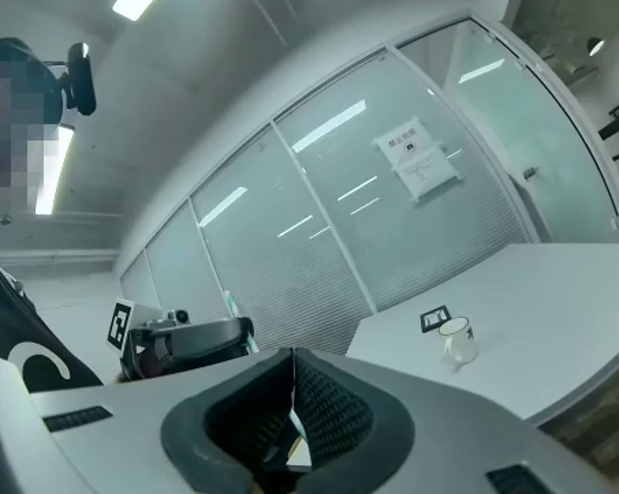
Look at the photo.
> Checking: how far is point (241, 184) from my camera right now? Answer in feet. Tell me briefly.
5.2 feet or so.
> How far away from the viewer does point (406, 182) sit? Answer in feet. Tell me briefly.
Maybe 3.9 feet.
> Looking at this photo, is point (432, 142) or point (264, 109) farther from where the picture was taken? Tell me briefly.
Point (264, 109) lies farther out.
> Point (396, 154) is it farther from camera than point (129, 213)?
no
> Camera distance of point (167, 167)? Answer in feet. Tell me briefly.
It's 6.3 feet away.
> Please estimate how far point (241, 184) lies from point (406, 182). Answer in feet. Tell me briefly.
Close to 4.0 feet.
